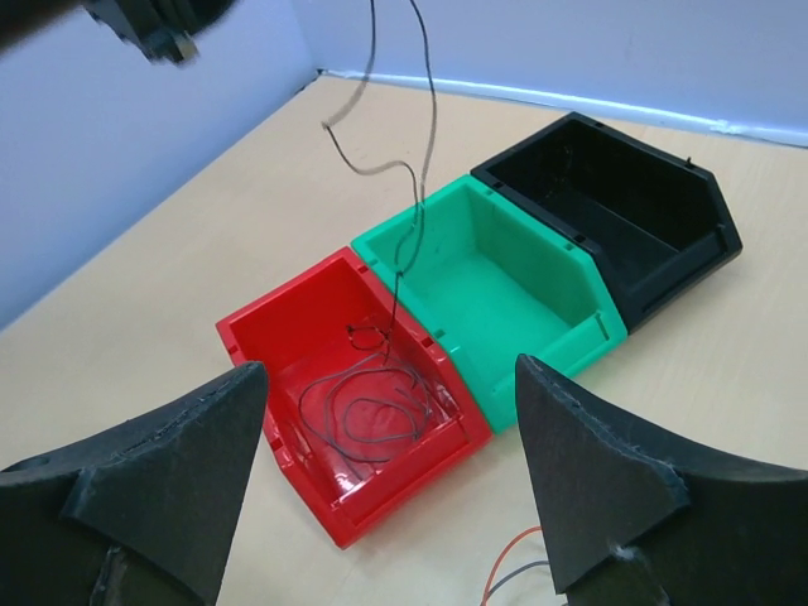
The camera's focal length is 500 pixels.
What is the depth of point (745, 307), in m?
0.372
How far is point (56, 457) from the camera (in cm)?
7.9
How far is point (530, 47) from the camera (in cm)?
59.1
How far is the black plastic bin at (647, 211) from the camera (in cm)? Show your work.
Actual size ≈ 18.0 cm
Edges: (546, 128), (698, 280)
Apparent size = √((698 - 546)² + (280 - 128)²) = 215 px
Depth = focal length · actual size / apparent size = 500 · 18.0 / 215 = 41.9 cm
